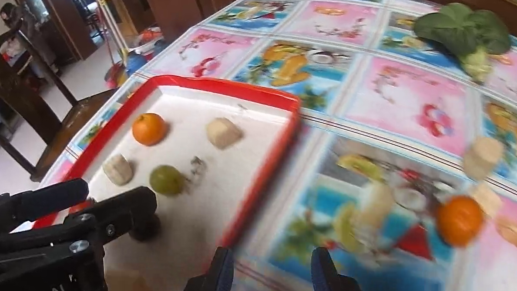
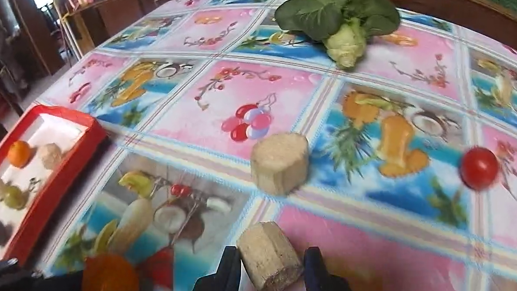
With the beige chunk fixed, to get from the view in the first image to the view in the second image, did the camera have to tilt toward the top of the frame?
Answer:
Yes
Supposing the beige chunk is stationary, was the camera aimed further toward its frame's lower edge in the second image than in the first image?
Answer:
No
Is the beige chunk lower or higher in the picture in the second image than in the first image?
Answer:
Lower
